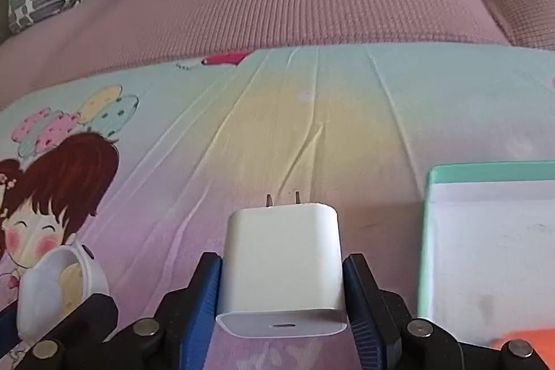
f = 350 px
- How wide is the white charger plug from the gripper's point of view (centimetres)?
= 3.9
